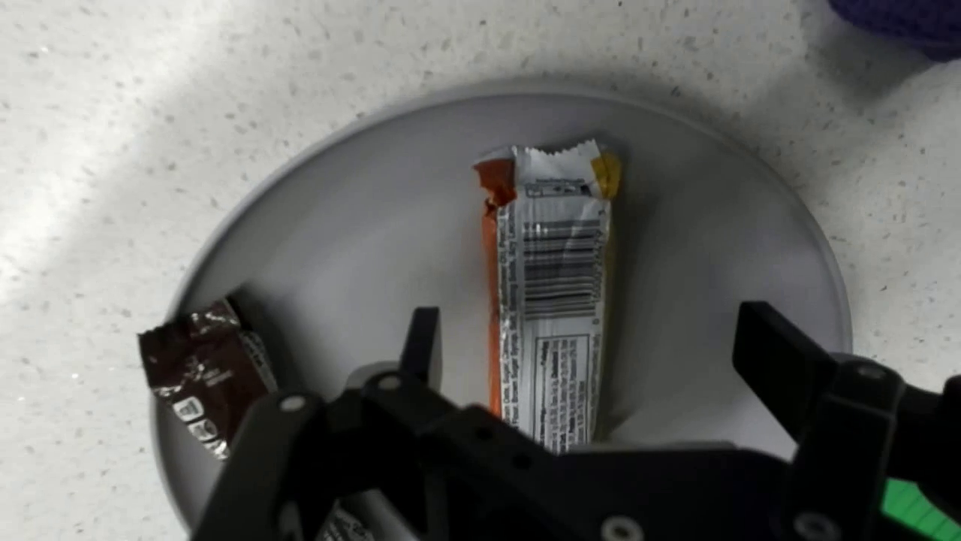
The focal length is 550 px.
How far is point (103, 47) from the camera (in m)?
0.16
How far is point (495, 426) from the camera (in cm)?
9.1
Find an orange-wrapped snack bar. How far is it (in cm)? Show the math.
Pixel: (552, 188)
Edges: (490, 302), (606, 294)
Apparent size = sqrt((606 - 490)**2 + (302 - 294)**2) = 116 px
Physical size ~ 4.0 cm
Depth = focal length * physical size / apparent size = 550 * 4.0 / 116 = 19.0 cm
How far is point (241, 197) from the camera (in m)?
0.18
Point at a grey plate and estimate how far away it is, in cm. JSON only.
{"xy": [345, 245], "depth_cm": 18.8}
